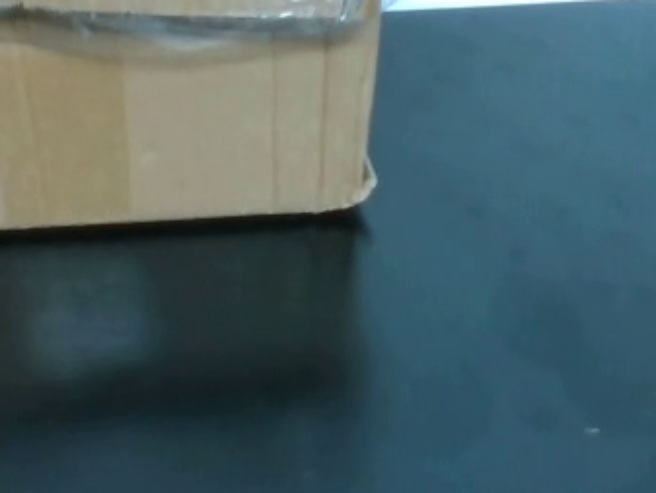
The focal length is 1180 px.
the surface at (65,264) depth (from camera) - 0.472 meters
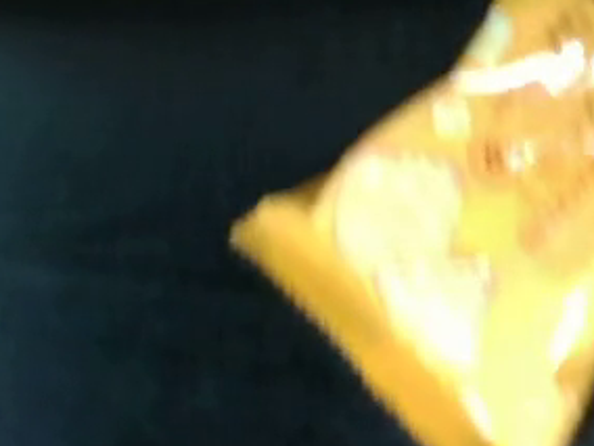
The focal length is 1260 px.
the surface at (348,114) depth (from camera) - 0.250 meters
